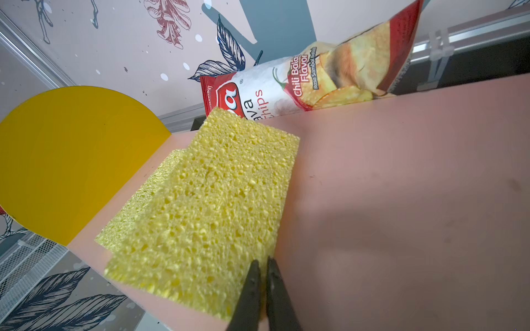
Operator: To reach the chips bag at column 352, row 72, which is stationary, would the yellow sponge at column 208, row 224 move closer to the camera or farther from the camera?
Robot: farther
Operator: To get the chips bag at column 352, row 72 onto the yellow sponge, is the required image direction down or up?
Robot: down
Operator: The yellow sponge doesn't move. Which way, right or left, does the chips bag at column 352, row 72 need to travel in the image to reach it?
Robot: left
